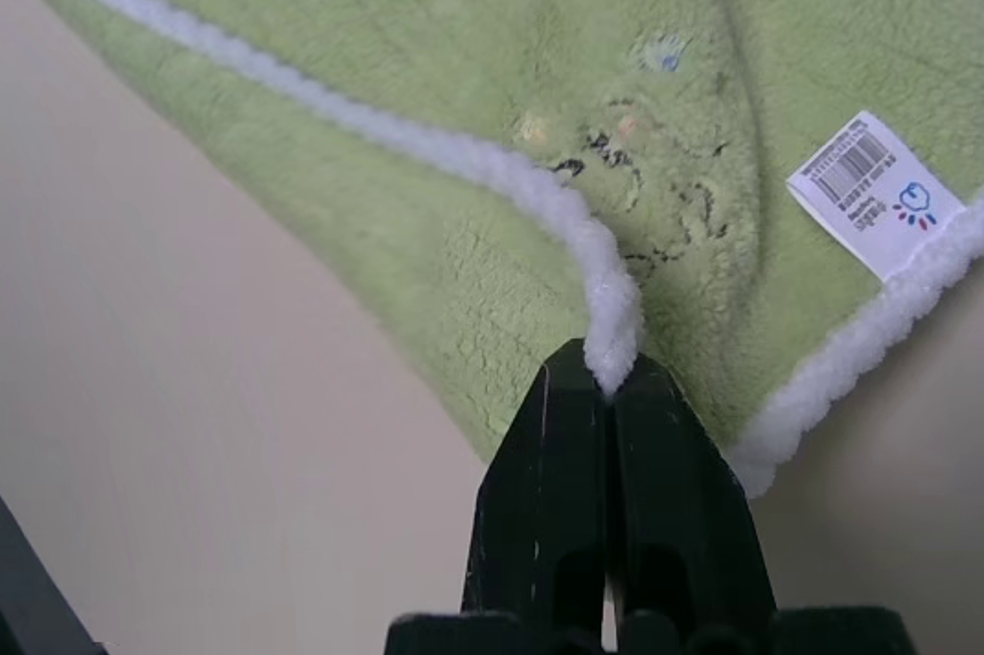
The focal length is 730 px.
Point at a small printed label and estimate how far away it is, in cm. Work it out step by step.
Location: (865, 186)
Edge pixels: (826, 147), (920, 245)
Size in the image = √((920 − 826)² + (245 − 147)²) = 136 px
Physical size ≈ 3.1 cm
Distance from the camera = focal length × physical size / size in the image = 730 × 3.1 / 136 = 16.6 cm
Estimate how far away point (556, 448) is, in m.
0.10
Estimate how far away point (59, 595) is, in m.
0.20
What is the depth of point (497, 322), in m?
0.17
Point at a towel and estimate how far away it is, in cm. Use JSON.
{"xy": [427, 57], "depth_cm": 18.6}
